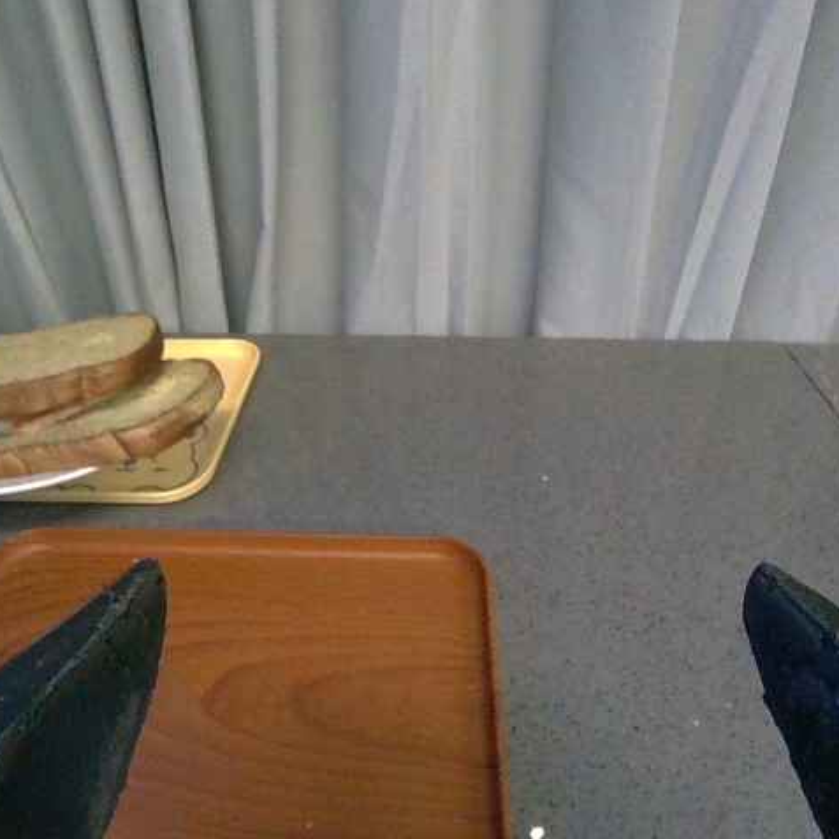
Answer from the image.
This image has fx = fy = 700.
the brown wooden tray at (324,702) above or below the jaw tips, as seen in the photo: below
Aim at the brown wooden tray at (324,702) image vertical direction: down
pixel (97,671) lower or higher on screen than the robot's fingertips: lower
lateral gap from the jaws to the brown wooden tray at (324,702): 45 millimeters left
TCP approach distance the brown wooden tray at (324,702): 157 millimeters
